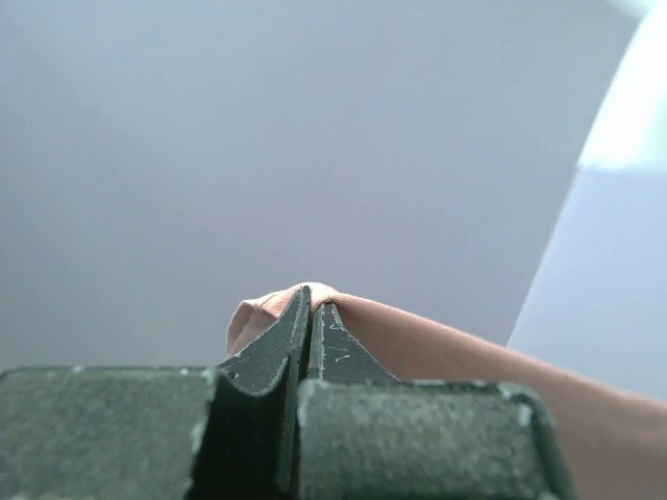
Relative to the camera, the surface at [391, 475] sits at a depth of 1.1 inches.
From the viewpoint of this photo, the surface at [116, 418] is 1.2 inches away.
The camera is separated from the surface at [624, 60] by 36.7 inches.
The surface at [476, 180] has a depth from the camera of 35.3 inches.
